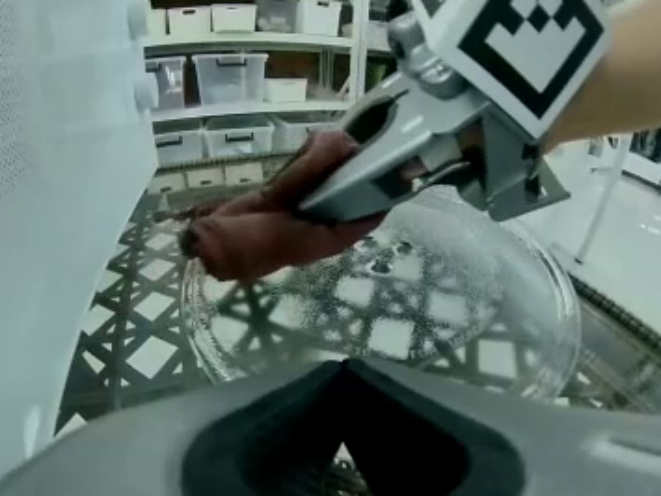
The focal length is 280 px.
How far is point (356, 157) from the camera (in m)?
0.16
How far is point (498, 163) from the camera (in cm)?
12.3
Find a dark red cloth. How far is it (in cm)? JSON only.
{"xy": [252, 234], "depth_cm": 15.4}
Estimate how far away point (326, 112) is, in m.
1.90
